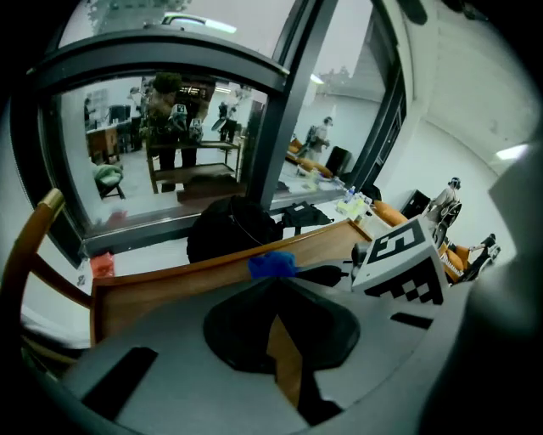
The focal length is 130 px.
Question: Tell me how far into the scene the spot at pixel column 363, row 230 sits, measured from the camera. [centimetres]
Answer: The camera is 38.4 centimetres from the spot at pixel column 363, row 230.

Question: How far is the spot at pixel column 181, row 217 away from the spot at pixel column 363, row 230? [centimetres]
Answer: 75.1 centimetres or so.

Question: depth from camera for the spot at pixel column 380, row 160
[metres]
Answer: The camera is 1.671 metres from the spot at pixel column 380, row 160.

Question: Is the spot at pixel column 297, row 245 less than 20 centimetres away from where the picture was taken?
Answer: No

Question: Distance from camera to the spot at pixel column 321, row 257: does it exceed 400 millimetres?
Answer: No

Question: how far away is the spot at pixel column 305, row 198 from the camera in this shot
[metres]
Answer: About 1.073 metres.

